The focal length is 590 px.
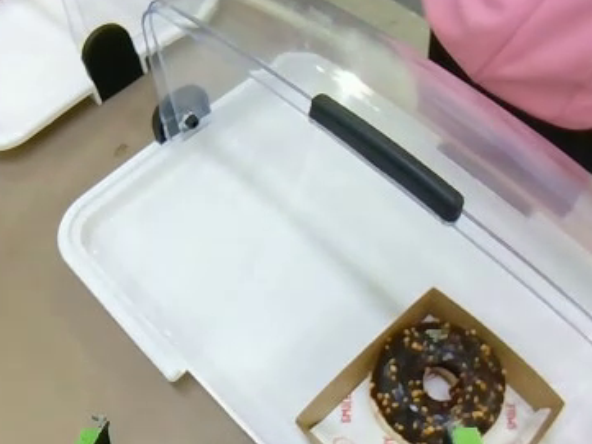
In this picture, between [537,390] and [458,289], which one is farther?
[458,289]

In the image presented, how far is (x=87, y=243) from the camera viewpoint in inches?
18.39

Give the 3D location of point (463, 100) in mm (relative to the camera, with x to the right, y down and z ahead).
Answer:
(99, -73, 339)

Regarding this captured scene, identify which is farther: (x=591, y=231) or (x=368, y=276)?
(x=368, y=276)

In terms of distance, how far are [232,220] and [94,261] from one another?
0.12 meters

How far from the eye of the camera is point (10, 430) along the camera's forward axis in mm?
402

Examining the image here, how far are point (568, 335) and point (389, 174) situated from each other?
25.6cm

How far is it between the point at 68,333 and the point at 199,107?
0.22 m

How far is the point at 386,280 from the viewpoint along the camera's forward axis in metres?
0.46

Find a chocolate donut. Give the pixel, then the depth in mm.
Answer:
(440, 380), 391 mm

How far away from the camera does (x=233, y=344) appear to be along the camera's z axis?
1.420 ft

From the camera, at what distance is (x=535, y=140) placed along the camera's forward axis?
32.9 centimetres

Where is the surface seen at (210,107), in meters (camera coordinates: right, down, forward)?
(-0.074, -0.101, 0.510)

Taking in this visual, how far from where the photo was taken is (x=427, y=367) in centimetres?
39.3

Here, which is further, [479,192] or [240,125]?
[240,125]

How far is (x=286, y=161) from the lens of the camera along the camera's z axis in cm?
52.2

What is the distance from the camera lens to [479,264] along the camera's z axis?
46.7cm

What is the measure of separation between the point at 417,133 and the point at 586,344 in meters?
0.25
